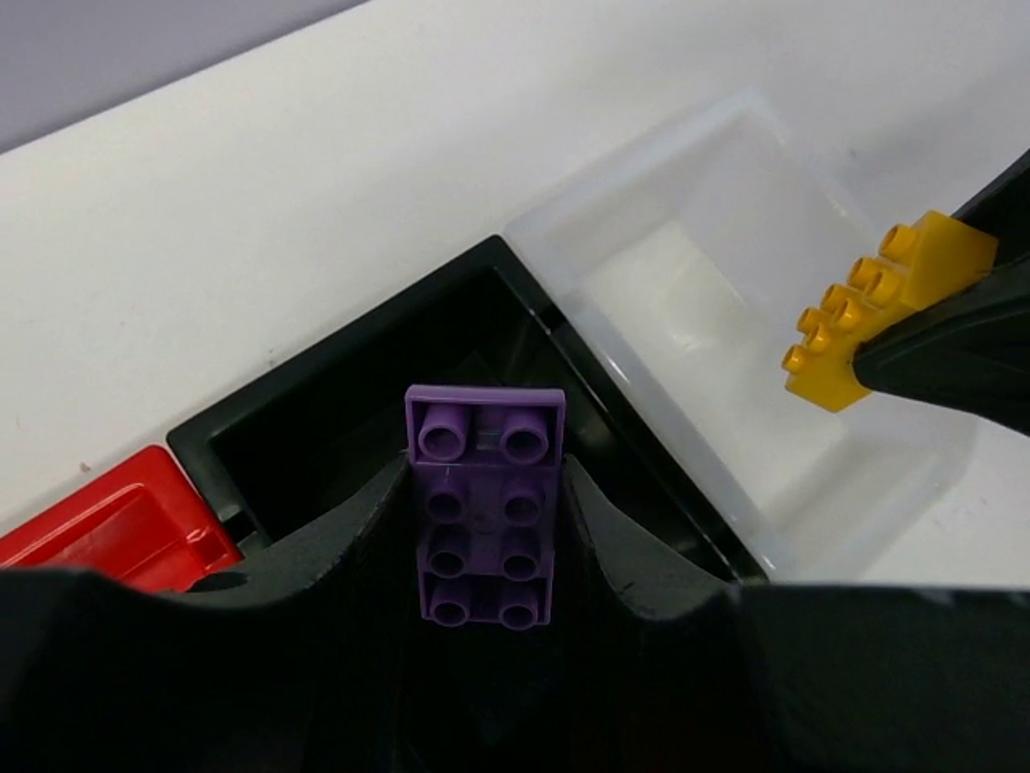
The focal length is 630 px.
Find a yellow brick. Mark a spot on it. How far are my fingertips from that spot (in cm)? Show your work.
Where the fingertips would meet: at (487, 465), depth ≈ 14.9 cm
Yellow brick: at (931, 258), depth ≈ 15.5 cm
Forward = object depth − fingertip depth = 15.5 − 14.9 = 0.6 cm
Right of the fingertips ≈ 11.0 cm
Down from the fingertips ≈ -5.1 cm
Distance = √(forward² + right² + down²) = √(0.6² + 11.0² + (-5.1)²) = 12.1 cm
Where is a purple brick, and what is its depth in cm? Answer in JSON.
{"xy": [485, 446], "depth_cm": 13.1}
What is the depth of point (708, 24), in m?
0.347
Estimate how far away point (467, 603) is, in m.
0.141
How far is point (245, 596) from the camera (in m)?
0.066
